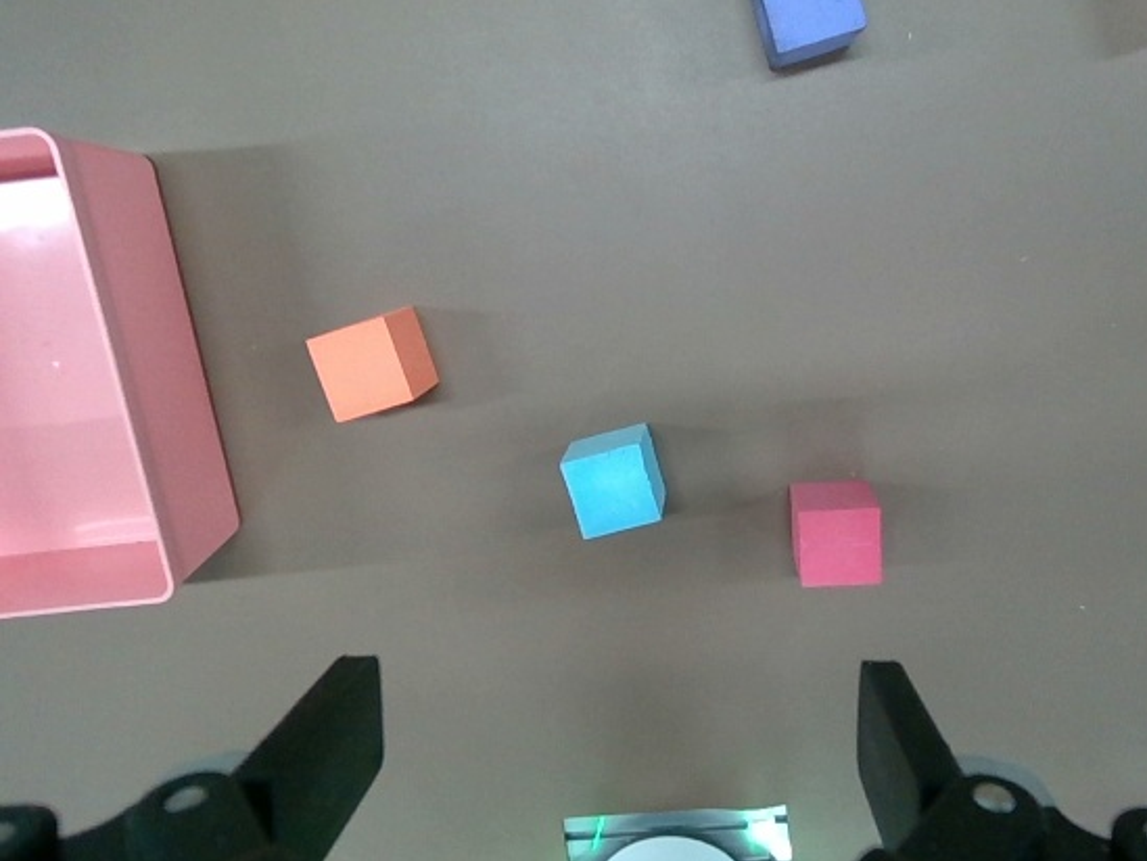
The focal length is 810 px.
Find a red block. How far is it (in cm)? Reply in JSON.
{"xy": [832, 515], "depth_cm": 57.4}
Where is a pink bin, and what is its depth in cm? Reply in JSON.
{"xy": [118, 500], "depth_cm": 65.1}
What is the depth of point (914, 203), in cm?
58.7
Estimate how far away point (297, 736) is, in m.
0.119
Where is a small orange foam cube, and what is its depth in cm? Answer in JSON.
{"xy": [372, 364], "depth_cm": 56.2}
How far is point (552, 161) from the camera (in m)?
0.590
